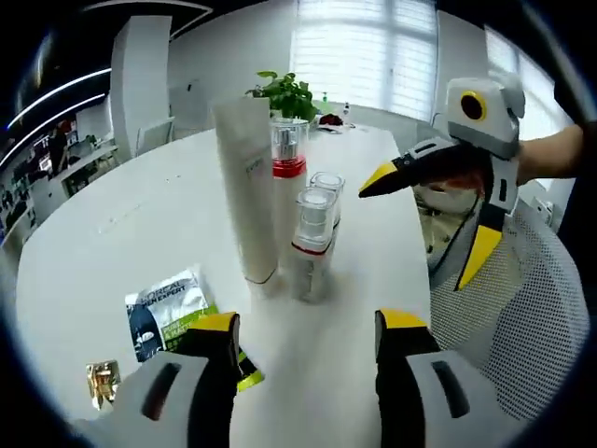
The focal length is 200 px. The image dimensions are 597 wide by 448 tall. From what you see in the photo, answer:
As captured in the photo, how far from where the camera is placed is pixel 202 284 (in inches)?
8.15

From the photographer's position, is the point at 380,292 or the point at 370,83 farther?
the point at 370,83

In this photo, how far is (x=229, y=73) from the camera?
2014mm

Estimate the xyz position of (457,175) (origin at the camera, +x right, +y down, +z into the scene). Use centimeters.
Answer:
(16.5, -5.2, 15.8)

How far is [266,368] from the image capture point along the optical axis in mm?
141

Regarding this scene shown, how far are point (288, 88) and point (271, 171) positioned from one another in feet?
2.840

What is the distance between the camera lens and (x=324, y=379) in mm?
135

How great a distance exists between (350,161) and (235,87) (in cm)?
251.0

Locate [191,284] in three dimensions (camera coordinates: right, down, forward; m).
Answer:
(-0.135, 0.073, 0.204)

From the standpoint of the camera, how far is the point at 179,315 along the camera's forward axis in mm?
167

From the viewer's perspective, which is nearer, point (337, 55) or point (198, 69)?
point (337, 55)

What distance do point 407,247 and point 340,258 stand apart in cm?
11.9

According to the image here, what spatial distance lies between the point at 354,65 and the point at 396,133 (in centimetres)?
95.3

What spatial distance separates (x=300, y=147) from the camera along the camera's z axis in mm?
180

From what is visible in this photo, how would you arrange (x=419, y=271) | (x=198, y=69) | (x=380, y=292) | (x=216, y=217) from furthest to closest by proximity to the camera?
1. (x=198, y=69)
2. (x=216, y=217)
3. (x=419, y=271)
4. (x=380, y=292)

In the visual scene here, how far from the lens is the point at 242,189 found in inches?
4.79

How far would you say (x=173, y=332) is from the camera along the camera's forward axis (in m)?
0.148
